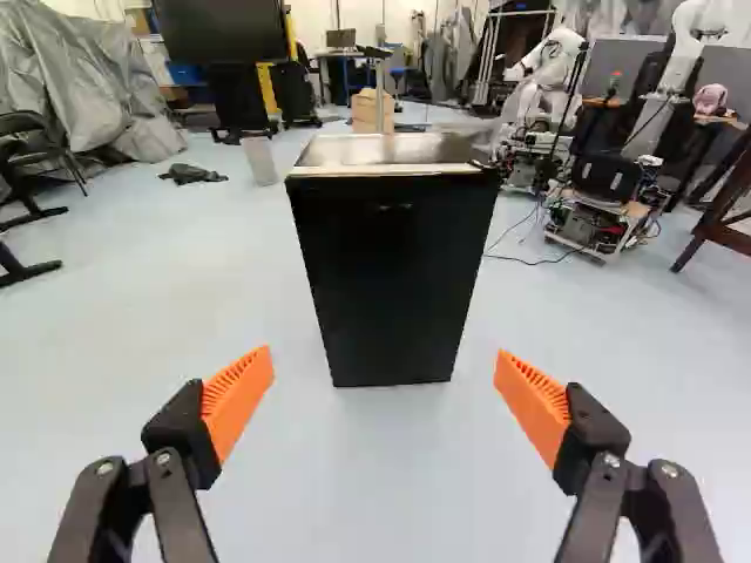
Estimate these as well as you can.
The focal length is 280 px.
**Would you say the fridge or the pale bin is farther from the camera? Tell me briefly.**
That would be the pale bin.

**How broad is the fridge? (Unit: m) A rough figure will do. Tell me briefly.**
0.5 meters or so.

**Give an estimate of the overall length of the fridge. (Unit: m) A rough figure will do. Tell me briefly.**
around 0.8 meters

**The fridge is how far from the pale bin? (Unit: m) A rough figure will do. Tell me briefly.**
I'd say 2.5 meters.

